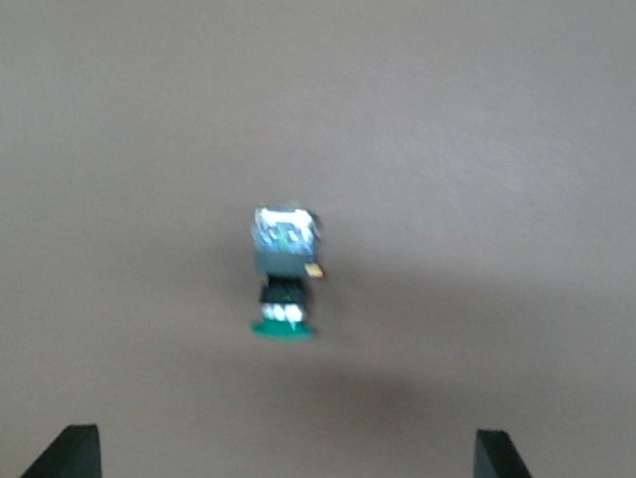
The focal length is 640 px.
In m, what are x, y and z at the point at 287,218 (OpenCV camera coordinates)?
(-0.019, -0.013, 0.396)

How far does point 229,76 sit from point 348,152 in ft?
0.307

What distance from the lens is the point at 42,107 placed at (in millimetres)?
441

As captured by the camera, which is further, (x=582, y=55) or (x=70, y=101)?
(x=70, y=101)

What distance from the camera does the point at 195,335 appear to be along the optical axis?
429 millimetres

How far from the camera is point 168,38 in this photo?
42.3 cm

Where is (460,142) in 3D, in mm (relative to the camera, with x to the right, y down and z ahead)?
(89, -60, 394)

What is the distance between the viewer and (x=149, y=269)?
0.433m

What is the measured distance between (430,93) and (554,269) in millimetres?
133

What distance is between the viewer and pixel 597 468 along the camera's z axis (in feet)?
1.278

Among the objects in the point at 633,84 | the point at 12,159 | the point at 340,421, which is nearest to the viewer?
the point at 633,84

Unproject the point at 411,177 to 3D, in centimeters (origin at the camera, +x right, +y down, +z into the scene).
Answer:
(5.9, -3.9, 40.0)

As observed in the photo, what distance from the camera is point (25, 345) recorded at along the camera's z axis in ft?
1.478

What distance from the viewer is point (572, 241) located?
0.385m

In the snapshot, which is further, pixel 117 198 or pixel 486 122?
pixel 117 198

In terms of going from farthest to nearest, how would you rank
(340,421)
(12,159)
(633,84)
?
1. (12,159)
2. (340,421)
3. (633,84)

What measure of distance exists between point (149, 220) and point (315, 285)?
0.121 metres

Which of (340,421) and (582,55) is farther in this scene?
(340,421)

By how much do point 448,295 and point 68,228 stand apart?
26.0cm

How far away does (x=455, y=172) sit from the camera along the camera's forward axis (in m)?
0.395

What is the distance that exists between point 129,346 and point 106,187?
0.109 meters

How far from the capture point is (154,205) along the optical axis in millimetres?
430
